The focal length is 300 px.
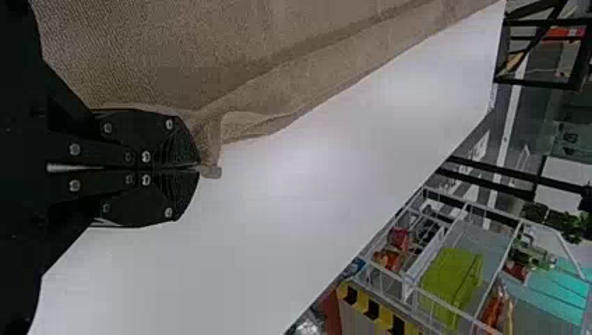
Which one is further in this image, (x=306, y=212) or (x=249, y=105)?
(x=306, y=212)

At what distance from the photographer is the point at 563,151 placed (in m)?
9.445

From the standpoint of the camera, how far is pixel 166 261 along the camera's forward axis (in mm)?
294

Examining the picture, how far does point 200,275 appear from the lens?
0.327 meters

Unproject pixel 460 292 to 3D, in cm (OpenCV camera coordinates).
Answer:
(73.3, 58.1, 138.2)

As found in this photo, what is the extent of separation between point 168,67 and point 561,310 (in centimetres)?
255.3

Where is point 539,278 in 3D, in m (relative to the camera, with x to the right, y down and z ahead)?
(1.526, 0.718, 1.918)

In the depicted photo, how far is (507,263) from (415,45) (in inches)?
62.29

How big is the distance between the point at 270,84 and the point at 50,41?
171mm

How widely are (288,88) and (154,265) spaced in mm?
220

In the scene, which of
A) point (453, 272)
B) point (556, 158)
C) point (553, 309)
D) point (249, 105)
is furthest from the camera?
point (556, 158)

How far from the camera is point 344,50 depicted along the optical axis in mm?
372

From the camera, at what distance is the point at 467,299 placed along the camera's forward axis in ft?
4.788

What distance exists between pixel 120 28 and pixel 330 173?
308 mm

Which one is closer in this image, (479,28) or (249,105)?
(249,105)

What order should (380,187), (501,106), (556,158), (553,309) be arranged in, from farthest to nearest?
(556,158)
(501,106)
(553,309)
(380,187)

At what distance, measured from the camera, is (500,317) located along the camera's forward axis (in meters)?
1.270

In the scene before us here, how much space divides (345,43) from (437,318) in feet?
5.357

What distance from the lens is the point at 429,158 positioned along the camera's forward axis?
701 millimetres

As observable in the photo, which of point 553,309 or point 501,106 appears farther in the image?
point 501,106

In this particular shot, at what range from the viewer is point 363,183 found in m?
0.521

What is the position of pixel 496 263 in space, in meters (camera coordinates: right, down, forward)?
(1.222, 0.606, 1.876)

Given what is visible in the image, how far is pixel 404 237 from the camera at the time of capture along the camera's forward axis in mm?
1665
